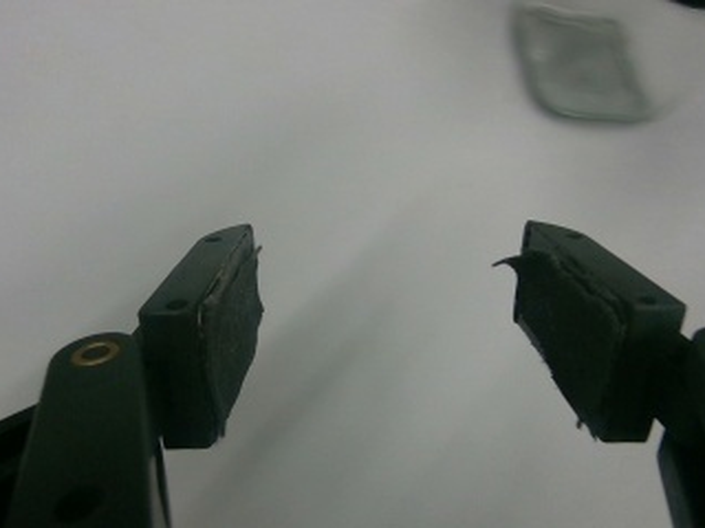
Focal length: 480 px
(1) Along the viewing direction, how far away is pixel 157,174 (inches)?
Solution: approximately 6.5 inches
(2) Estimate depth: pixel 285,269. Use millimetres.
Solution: approximately 162 millimetres
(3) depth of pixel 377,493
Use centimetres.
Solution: approximately 14.4 centimetres
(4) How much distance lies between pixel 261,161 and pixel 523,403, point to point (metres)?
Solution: approximately 0.125 metres
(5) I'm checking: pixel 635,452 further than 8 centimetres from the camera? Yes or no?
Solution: yes
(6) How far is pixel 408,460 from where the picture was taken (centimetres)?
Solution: approximately 14.9 centimetres
